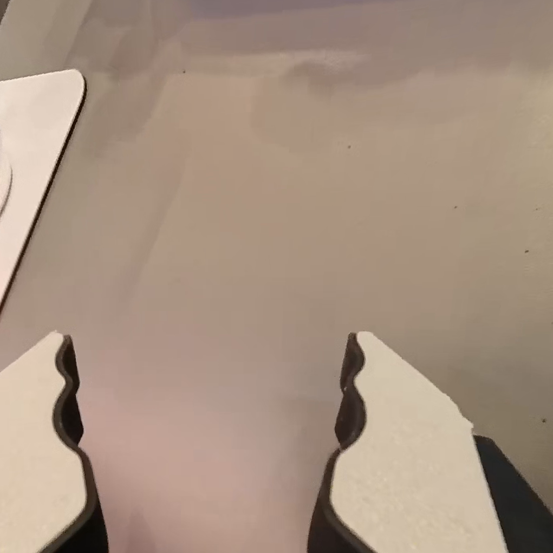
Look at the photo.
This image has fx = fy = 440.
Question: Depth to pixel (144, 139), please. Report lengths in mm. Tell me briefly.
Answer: Maybe 291 mm.

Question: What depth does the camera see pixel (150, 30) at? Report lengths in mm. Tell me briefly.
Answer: 332 mm from the camera.

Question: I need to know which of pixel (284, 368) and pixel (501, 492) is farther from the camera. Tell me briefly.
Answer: Pixel (284, 368) is the more distant one.

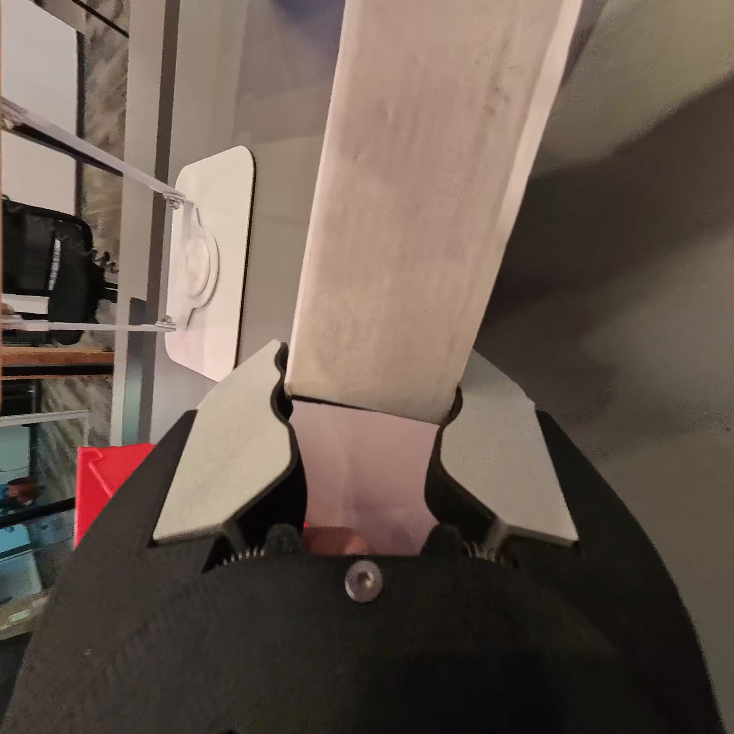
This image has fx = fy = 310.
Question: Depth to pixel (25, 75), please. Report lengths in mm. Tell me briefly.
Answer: Maybe 2889 mm.

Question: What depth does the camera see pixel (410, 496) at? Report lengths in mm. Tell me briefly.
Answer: 189 mm from the camera.

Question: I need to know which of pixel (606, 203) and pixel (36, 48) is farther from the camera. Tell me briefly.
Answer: Pixel (36, 48) is the more distant one.

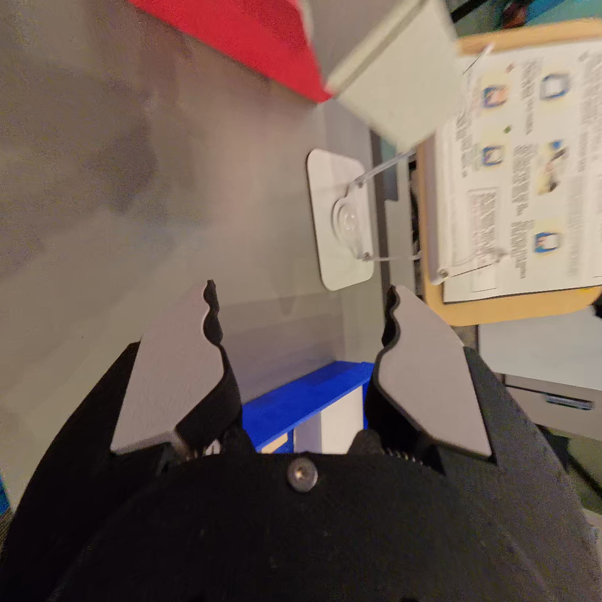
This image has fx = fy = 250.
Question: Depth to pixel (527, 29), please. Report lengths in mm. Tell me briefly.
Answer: Maybe 288 mm.

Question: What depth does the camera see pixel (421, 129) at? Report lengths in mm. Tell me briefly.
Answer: 173 mm from the camera.

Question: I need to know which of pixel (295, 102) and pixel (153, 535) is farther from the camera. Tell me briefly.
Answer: Pixel (295, 102) is the more distant one.

